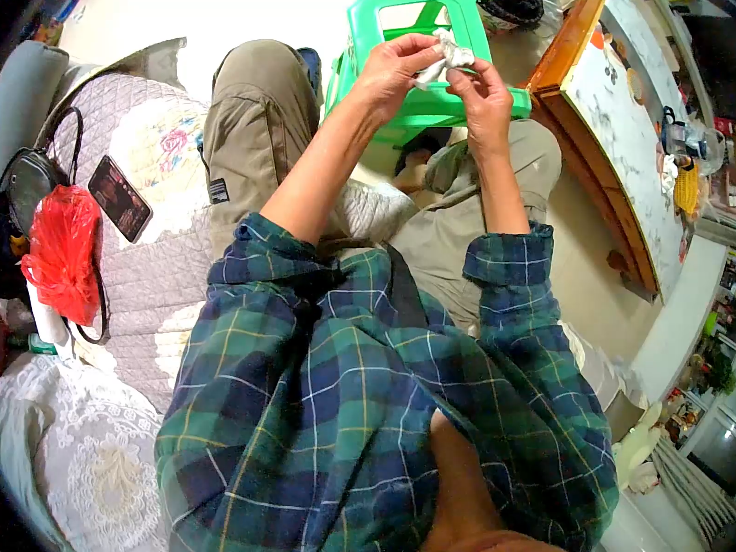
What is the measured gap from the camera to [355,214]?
0.482 meters

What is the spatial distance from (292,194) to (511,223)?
255 millimetres

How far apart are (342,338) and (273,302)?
0.227 ft

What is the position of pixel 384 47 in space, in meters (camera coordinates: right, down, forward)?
(0.012, -0.248, 0.235)

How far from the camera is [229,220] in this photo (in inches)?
12.45

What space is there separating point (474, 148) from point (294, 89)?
0.226 metres

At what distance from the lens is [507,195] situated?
301 millimetres

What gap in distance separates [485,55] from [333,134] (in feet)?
0.898

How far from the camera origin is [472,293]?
1.332 ft

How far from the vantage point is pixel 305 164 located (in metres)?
0.260

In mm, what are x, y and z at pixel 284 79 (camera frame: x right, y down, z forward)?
(-98, -218, 253)

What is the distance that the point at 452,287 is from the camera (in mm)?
407

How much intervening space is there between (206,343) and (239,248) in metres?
0.100

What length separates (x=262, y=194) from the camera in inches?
12.23

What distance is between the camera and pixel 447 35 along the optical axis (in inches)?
8.22

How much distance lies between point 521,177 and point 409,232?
0.205m

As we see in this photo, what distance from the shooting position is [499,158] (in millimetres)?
279

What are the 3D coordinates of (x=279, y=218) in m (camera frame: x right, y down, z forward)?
(-0.086, -0.055, 0.263)
